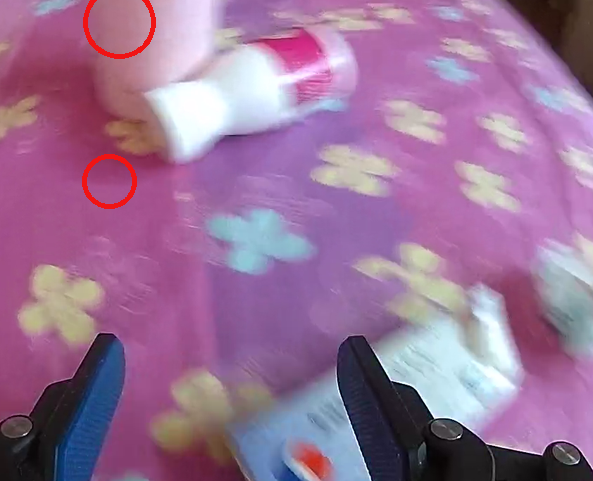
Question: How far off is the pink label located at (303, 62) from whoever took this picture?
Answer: Depth: 20.8 centimetres.

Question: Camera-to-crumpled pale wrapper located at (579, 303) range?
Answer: 18.3 centimetres.

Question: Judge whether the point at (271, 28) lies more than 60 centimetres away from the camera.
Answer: no

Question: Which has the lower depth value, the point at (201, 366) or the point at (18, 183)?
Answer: The closer one is the point at (201, 366).

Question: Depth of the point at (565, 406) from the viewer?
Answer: Looks like 17.5 centimetres.

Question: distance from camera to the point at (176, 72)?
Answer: Depth: 19.7 centimetres.

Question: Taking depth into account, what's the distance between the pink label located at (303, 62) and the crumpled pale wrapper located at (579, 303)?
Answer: Roughly 18.6 centimetres in a straight line.

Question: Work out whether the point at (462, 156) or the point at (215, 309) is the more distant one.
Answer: The point at (462, 156), it's more distant.

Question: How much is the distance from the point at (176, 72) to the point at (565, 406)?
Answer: They're about 25.6 centimetres apart.

